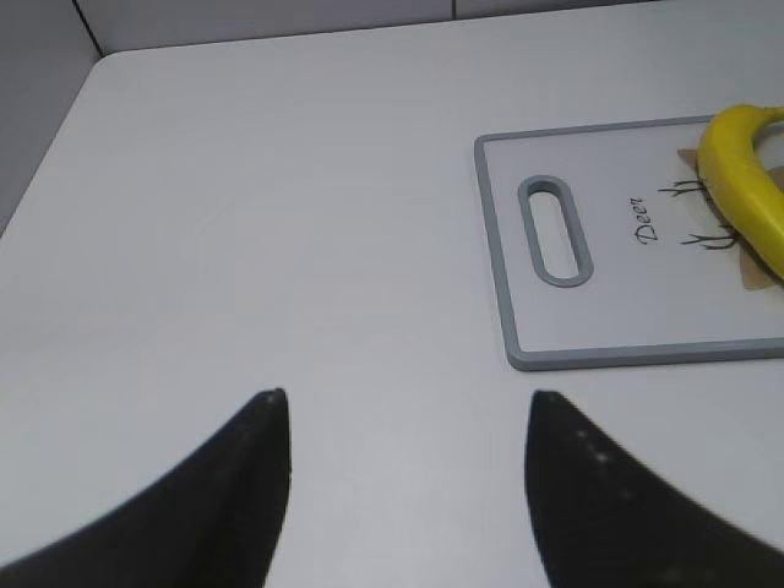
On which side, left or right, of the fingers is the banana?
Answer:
With the gripper as reference, the banana sits to the right.
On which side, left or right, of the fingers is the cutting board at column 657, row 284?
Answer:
With the gripper as reference, the cutting board sits to the right.
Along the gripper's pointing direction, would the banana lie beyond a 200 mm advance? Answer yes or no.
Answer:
Yes.
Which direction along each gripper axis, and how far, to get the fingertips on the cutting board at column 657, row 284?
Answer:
The hand-frame displacement from the fingertips to the cutting board at column 657, row 284 is 171 mm right, 78 mm down and 272 mm forward.
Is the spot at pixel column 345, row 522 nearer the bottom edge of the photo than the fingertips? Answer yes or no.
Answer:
Yes.
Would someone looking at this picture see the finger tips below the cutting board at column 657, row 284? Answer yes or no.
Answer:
Yes.
